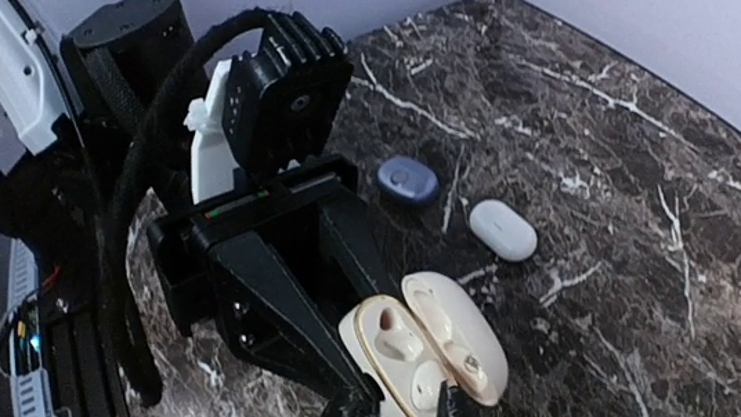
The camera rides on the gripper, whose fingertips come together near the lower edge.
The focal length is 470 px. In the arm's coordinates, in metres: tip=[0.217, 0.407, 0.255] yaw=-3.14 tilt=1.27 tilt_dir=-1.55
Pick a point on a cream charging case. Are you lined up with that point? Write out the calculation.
Cream charging case: pixel (432, 338)
Spot straight below the gripper: below the picture
Offset right in the picture ≈ 0.008 m
Offset up in the picture ≈ 0.036 m
Picture right, in the arm's axes = (cos(yaw), sin(yaw)) = (cos(-3.14), sin(-3.14)) = (-1.000, -0.002)
Picture up, in the arm's axes = (-sin(yaw), cos(yaw)) = (0.002, -1.000)
Move = offset right × picture right + offset up × picture up = 0.008 × (-1.000, -0.002) + 0.036 × (0.002, -1.000) = (-0.008, -0.036) m
Target = tip + move = (0.217, 0.407) + (-0.008, -0.036) = (0.209, 0.371) m
Length of the move = √((-0.008)² + (-0.036)²) = 0.037 m
Lined up (within 0.02 m)? 0.037 ≥ 0.02, so no
